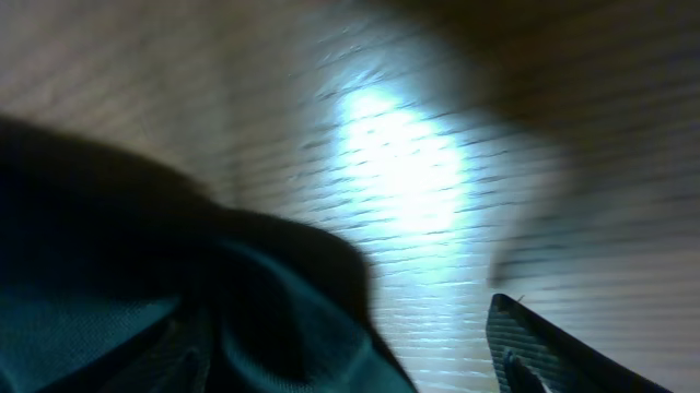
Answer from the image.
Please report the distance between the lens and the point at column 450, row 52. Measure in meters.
It's roughly 0.063 m from the lens.
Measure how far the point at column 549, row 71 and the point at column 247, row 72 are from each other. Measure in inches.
Somewhere around 2.3 in.
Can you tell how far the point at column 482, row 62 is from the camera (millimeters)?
I'd estimate 63 mm.
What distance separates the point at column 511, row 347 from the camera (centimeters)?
About 8.2 cm.
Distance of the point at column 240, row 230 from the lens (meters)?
Around 0.108 m.
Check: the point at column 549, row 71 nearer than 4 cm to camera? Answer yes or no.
no
